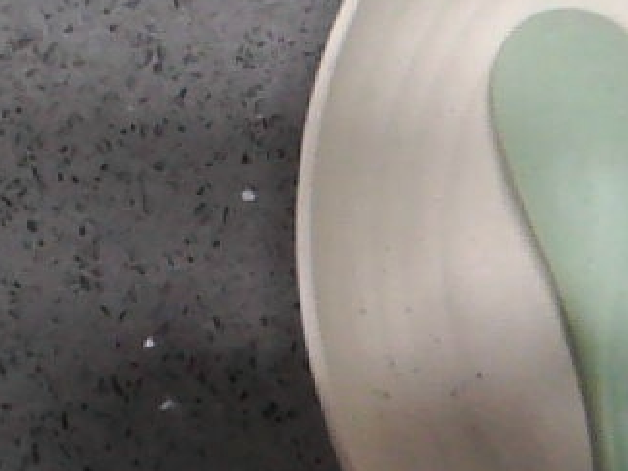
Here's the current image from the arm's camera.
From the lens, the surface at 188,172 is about 205 millimetres away.
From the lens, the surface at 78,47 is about 209 millimetres away.
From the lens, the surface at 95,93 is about 207 millimetres away.
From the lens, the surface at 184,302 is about 200 millimetres away.
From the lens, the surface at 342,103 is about 183 millimetres away.
